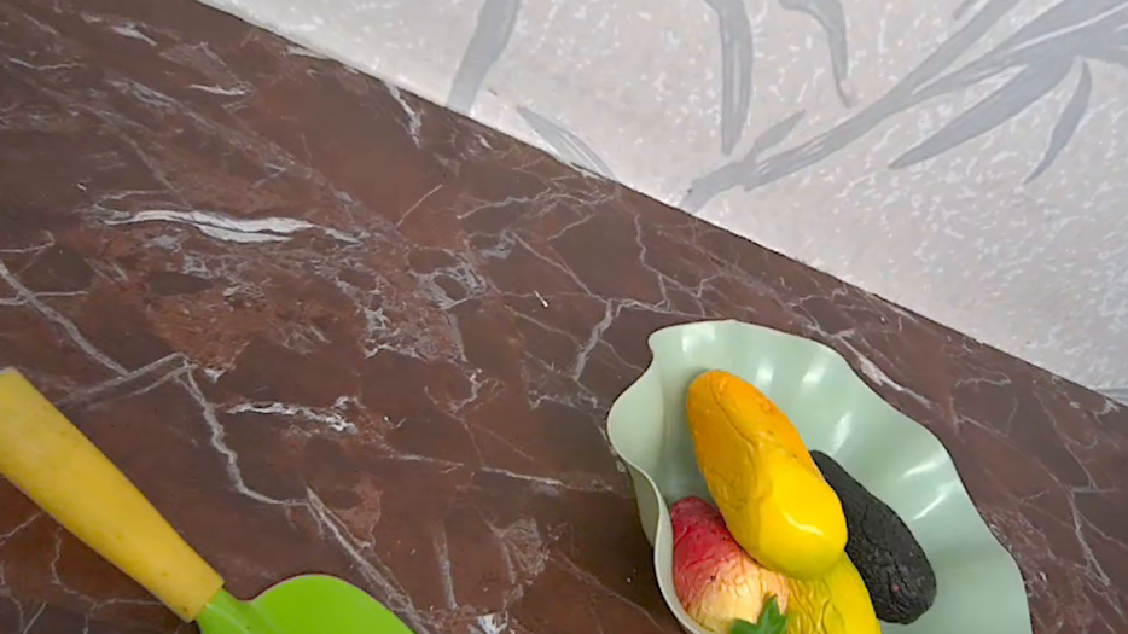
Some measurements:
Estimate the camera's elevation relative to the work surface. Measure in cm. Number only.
29.4

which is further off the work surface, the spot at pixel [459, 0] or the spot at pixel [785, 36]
spot at pixel [785, 36]

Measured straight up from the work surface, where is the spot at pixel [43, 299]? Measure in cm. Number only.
0.0

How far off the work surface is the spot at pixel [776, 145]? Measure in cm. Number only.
6.2

